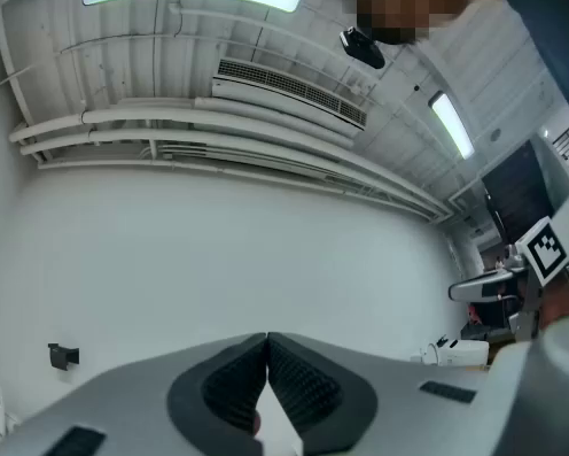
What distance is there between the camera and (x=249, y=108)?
1.092 meters

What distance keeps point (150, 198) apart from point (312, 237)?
134.0 centimetres

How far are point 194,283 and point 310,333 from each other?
2.749ft

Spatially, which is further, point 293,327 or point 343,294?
point 343,294

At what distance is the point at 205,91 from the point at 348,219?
1.781 meters

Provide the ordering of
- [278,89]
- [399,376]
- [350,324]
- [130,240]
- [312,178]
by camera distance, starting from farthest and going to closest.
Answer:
[312,178] > [350,324] > [278,89] > [130,240] > [399,376]

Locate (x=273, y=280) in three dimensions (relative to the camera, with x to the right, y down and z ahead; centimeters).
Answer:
(-7.2, 36.2, 114.0)

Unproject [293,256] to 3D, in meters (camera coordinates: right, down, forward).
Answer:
(0.068, 0.219, 1.305)

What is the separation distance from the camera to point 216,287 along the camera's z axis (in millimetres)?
960

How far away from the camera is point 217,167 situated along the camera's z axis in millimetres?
1338

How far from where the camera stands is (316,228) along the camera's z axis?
1561mm

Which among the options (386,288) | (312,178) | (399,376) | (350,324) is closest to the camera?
(399,376)

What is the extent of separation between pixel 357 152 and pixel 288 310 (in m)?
1.855

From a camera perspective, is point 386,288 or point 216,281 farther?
point 386,288

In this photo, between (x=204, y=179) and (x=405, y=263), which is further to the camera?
(x=405, y=263)

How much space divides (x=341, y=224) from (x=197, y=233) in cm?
133.8

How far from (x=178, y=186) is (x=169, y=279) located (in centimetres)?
74.7

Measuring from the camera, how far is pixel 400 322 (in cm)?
144.5

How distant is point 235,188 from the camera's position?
1.422 meters

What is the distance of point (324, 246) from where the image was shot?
148.7cm

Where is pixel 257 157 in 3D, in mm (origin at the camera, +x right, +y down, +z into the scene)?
(-230, -626, 1481)

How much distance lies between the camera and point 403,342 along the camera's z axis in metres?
1.333

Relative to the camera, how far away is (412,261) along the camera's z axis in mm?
2040
